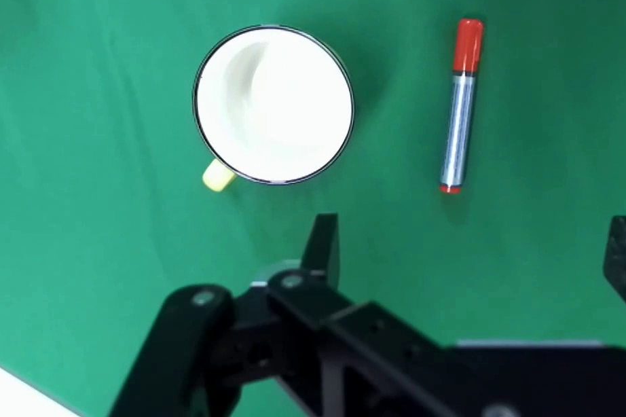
How wide must the gripper open to fit around the mug in cm? Return JSON.
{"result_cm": 9.4}
Say the depth of the mug. Use cm. Return JSON.
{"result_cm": 37.1}
